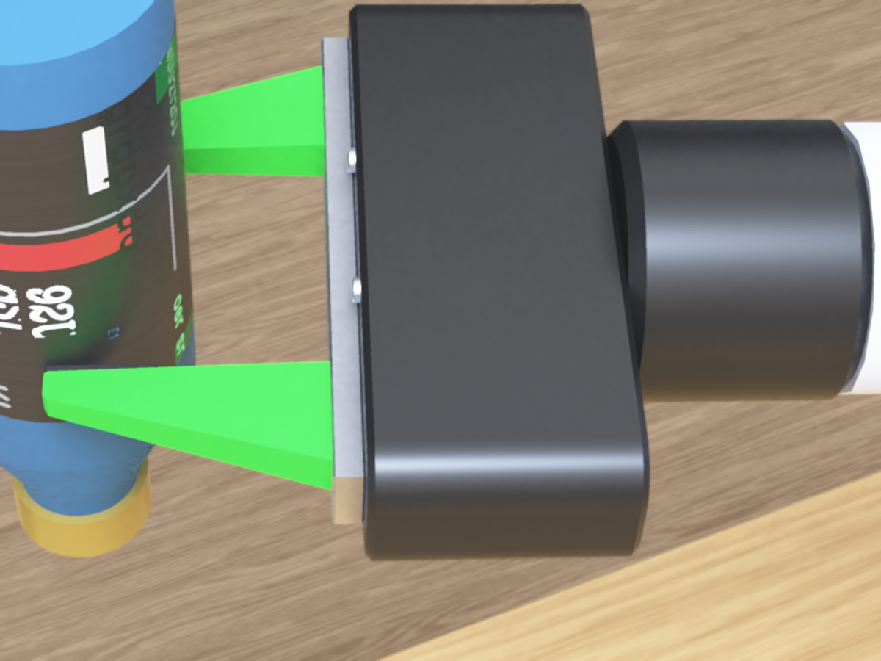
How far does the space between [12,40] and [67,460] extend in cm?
10.9

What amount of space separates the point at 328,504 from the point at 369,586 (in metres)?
0.085

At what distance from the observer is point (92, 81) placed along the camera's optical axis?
0.374 m

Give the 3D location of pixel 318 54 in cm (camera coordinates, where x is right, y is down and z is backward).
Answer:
(-11.6, -26.2, -213.0)

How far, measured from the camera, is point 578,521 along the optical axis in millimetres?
407

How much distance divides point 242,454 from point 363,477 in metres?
0.026

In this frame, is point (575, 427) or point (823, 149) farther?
point (823, 149)

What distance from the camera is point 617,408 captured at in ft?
1.338

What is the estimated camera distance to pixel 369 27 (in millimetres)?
468

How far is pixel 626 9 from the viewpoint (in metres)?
2.199

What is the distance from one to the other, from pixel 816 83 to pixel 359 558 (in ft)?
2.360

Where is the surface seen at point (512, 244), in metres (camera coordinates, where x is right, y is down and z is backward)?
(0.014, -0.016, -0.432)

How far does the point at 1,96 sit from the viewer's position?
0.370 meters

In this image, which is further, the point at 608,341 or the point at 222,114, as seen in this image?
the point at 222,114

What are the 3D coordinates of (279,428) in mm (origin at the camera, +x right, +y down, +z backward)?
(-30, 18, -416)

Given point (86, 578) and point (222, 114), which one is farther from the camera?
point (86, 578)

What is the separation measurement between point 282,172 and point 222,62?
1.672 m

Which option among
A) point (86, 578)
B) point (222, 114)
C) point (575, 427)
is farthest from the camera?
point (86, 578)

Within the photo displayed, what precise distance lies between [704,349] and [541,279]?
0.034 m

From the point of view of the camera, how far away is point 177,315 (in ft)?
1.445

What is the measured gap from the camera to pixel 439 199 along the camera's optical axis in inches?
17.26

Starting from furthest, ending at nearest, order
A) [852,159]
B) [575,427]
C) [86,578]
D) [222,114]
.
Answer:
[86,578] > [222,114] > [852,159] > [575,427]

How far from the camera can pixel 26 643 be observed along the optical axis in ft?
5.408
